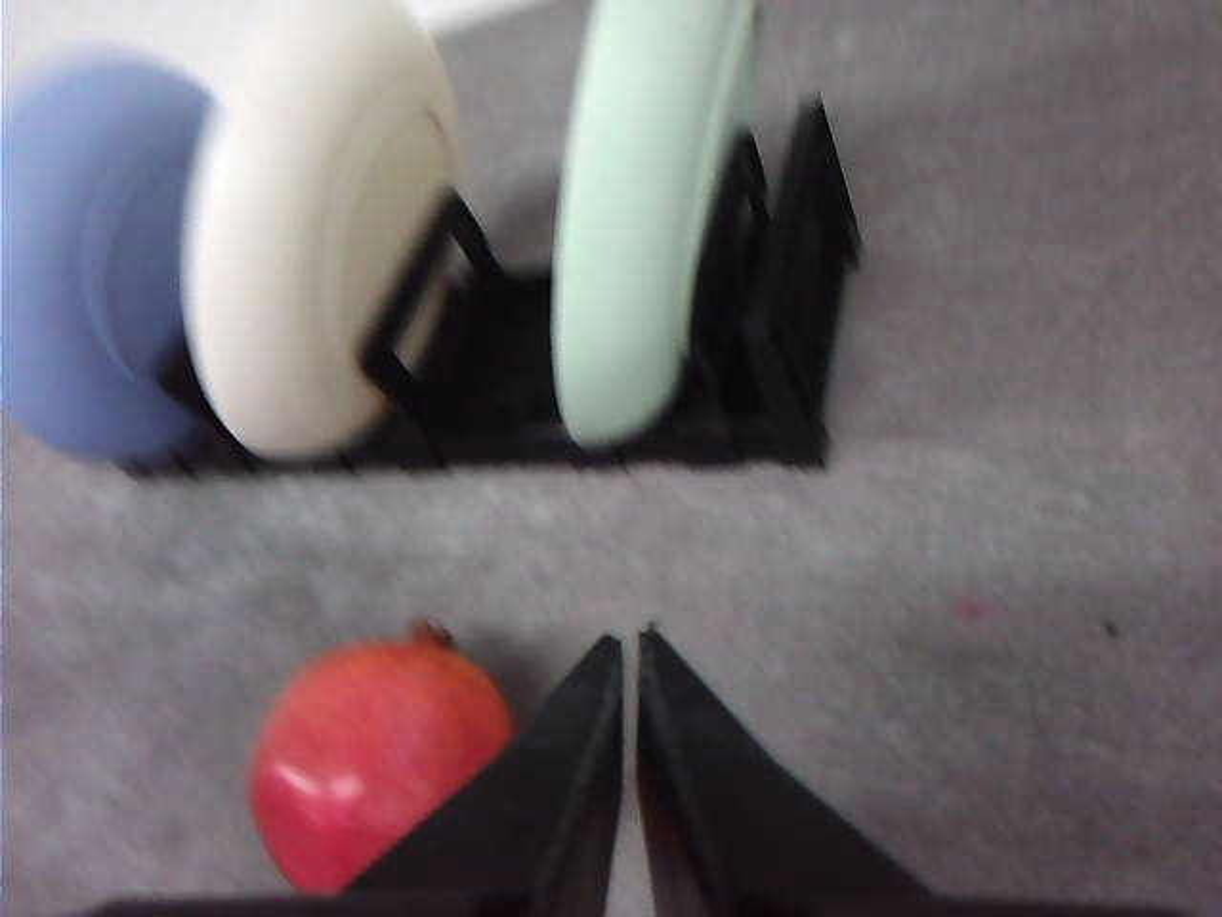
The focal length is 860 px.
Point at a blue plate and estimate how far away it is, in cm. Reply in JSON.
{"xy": [100, 144], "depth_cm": 35.7}
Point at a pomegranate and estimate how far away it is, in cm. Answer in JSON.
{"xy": [379, 730], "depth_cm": 24.4}
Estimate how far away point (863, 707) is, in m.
0.26
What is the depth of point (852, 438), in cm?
32.0
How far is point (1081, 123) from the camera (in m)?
0.36
